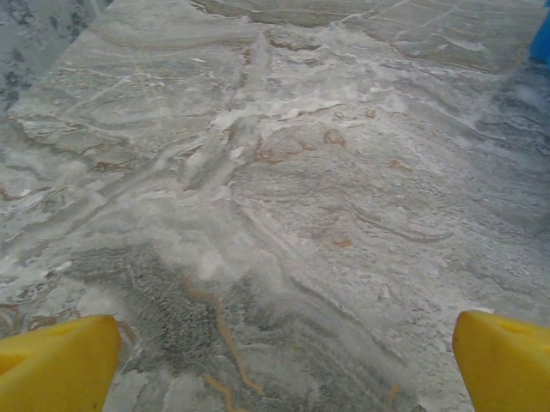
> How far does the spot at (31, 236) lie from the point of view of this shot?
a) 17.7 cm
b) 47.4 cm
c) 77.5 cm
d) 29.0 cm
a
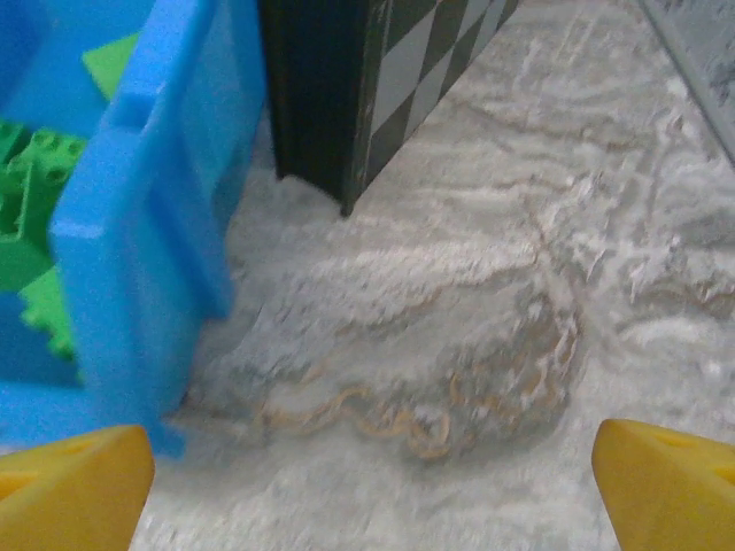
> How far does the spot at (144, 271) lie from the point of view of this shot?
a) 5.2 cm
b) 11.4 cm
b
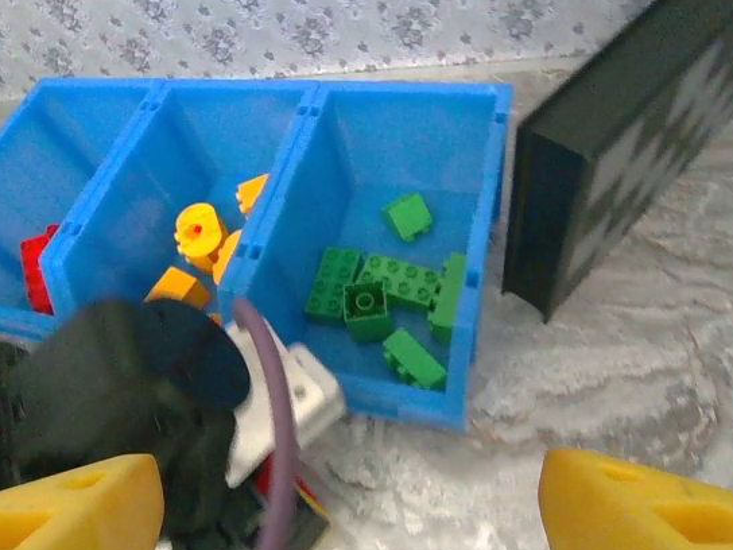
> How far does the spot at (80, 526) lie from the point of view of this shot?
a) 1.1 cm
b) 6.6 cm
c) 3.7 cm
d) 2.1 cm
b
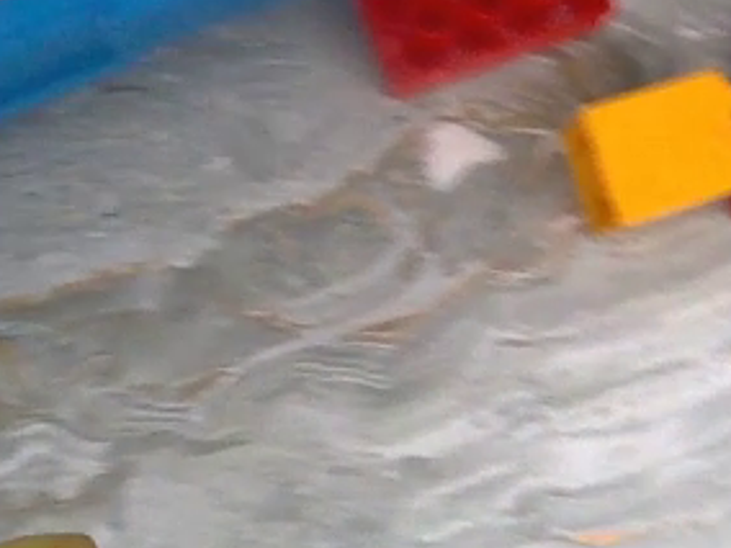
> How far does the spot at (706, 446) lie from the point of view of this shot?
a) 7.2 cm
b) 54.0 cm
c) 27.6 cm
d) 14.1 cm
c
